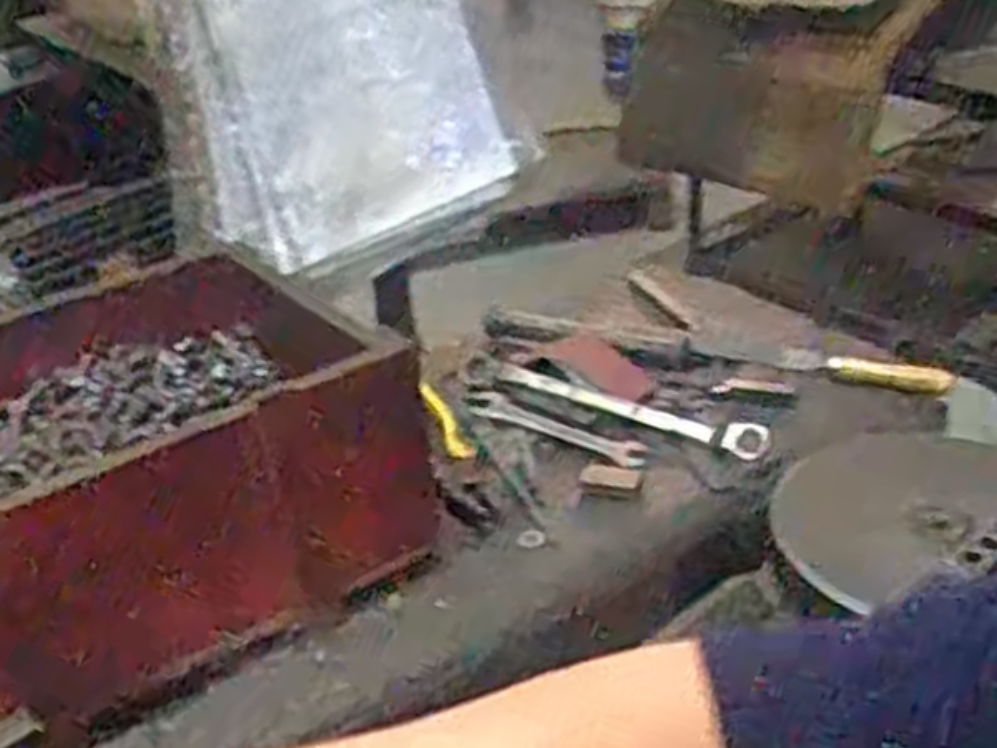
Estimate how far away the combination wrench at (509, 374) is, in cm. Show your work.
Edge pixels: (469, 372), (770, 446)
Real span across the view ≈ 23.1 cm
Apparent span = √((770 - 469)² + (446 - 372)²) = 310 px
Focal length ≈ 1220 px
Depth = focal length × real span / apparent span = 1220 × 23.1 / 310 = 90.9 cm
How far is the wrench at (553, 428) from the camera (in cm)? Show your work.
Edge pixels: (465, 397), (645, 459)
Real span across the view ≈ 14.1 cm
Apparent span = √((645 - 465)² + (459 - 397)²) = 190 px
Depth = focal length × real span / apparent span = 1220 × 14.1 / 190 = 90.5 cm
